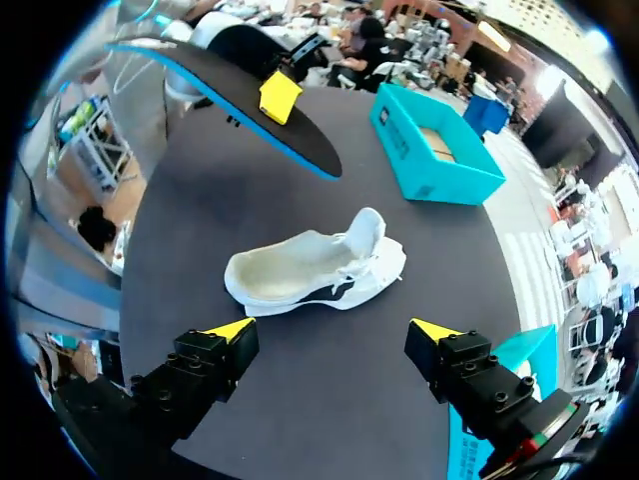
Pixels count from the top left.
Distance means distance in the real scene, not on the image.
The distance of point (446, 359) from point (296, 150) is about 12.8 cm.
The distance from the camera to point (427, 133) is 64.7 cm.
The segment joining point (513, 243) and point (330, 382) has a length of 247.9 cm.
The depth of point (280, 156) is 45.8 cm.
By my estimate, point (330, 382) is 28.7 cm from the camera.
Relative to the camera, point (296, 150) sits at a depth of 11.1 cm.
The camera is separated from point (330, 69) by 158.6 cm.
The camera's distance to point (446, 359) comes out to 6.6 cm.
